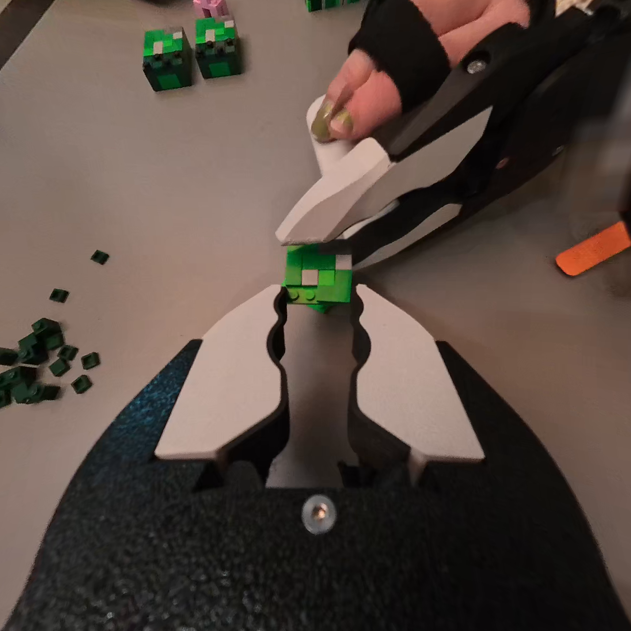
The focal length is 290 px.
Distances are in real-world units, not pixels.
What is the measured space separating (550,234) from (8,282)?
0.36 metres

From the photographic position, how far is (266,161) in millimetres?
217

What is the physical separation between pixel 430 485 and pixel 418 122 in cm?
11.1

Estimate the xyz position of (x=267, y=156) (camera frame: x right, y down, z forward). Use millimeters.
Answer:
(-37, -120, 219)

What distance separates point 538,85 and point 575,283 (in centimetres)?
12.3

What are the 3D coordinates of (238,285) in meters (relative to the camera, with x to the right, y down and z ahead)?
(-0.050, -0.020, 0.189)

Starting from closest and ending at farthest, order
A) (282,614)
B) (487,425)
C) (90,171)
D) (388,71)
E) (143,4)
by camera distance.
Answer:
1. (282,614)
2. (487,425)
3. (388,71)
4. (90,171)
5. (143,4)

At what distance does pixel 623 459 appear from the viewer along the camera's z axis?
148 mm

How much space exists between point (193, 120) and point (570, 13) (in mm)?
236

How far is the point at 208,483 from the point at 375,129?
0.13 meters

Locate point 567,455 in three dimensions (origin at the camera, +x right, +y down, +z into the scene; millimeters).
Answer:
(127, 70, 150)

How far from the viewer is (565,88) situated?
10.5 centimetres

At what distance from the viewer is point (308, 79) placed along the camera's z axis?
24.0cm

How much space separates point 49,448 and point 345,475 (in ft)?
0.54

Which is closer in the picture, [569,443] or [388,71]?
[388,71]

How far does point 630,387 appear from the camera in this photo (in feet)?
0.52

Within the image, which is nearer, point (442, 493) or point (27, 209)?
point (442, 493)

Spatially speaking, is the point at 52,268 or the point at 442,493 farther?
the point at 52,268

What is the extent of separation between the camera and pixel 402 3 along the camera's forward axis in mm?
102

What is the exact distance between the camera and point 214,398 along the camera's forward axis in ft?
0.24

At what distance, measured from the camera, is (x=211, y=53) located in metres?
0.23

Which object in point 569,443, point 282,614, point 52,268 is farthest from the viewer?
point 52,268

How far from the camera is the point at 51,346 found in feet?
0.59
